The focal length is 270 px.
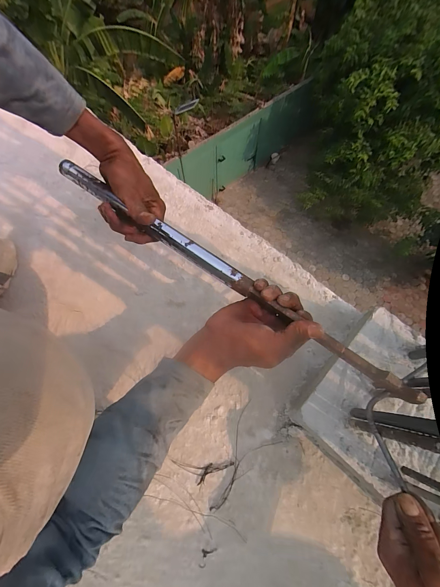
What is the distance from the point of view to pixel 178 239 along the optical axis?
1.192 feet

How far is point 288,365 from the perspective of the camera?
470 mm

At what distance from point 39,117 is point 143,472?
1.394ft

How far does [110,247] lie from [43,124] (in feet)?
0.82

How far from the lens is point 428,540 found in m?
0.25

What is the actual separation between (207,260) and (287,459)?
1.111ft

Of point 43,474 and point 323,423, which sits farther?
point 323,423

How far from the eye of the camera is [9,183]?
0.62m

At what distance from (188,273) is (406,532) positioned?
0.46m

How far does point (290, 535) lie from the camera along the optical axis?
393 millimetres

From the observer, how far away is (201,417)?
446 mm

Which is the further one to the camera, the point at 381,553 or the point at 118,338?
the point at 118,338

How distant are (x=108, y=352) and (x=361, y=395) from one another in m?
0.42

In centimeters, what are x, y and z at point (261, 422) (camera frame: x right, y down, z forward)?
(6.9, 21.0, 44.0)

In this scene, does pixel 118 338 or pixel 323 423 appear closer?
pixel 323 423

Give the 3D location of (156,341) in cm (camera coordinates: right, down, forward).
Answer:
(-11.6, 8.9, 49.3)

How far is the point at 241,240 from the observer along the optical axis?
56.2cm

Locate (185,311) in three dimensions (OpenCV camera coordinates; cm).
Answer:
(-6.6, 3.5, 51.4)

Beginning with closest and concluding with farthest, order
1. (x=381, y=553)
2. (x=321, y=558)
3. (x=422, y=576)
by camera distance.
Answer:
(x=422, y=576) → (x=381, y=553) → (x=321, y=558)

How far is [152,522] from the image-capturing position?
0.40m

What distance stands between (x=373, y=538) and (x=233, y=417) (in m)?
0.26

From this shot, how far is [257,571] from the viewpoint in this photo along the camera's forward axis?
38.2cm

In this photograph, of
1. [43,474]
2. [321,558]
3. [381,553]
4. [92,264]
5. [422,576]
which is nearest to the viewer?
[43,474]
